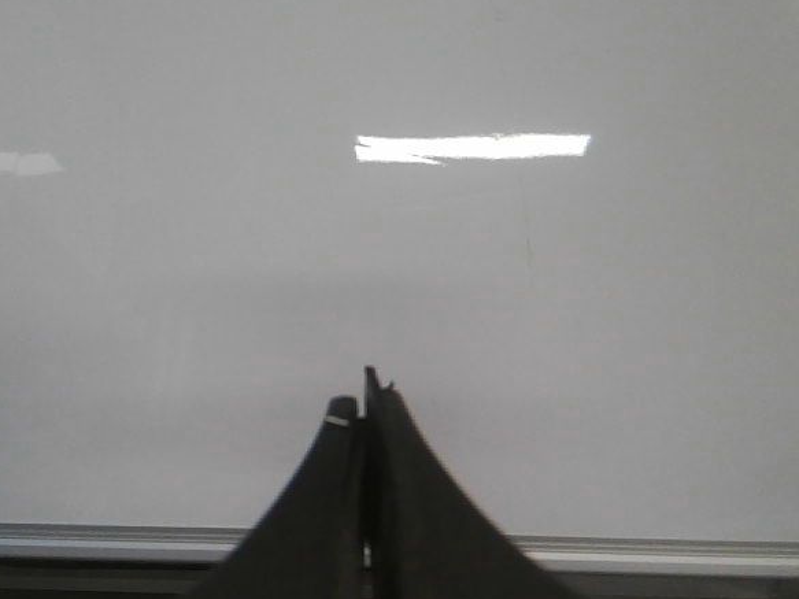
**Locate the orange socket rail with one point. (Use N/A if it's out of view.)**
N/A

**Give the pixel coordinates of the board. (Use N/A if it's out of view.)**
195,304

